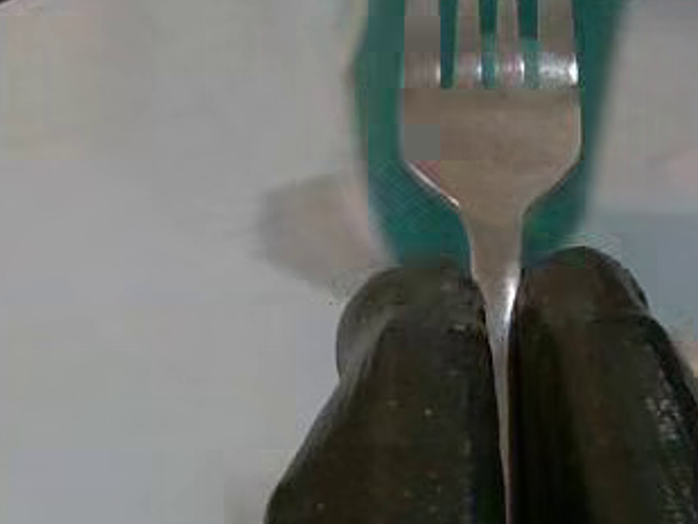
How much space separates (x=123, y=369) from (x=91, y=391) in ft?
0.034

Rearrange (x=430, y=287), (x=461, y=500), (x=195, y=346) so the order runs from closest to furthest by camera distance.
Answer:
(x=461, y=500)
(x=430, y=287)
(x=195, y=346)

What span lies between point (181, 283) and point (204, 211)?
43 millimetres

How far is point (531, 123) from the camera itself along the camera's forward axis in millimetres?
124

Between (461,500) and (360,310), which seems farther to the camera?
(360,310)

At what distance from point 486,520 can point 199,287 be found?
0.693ft

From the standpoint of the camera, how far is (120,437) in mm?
213

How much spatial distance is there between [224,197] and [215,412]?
0.107 m

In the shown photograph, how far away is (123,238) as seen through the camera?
0.287 meters

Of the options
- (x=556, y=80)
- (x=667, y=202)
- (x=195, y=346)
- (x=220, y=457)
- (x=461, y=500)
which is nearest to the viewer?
(x=461, y=500)

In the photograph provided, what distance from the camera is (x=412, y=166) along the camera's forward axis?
0.399 ft

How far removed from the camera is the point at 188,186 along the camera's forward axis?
0.317m

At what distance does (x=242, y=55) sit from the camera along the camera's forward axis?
432 millimetres

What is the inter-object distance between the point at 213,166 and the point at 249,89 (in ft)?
0.249

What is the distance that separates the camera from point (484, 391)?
0.226 feet

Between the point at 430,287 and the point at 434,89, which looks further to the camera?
the point at 434,89

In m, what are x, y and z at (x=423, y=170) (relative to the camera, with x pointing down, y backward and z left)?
(-0.012, -0.121, -0.010)

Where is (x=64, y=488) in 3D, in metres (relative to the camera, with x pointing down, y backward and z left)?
(0.048, -0.200, 0.059)

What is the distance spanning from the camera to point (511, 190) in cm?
11.7

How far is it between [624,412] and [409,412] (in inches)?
0.60

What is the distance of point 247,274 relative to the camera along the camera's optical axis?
0.270 m

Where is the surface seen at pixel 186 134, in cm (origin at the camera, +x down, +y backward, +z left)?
(-4.8, -35.3, 6.0)

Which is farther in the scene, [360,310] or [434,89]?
[434,89]
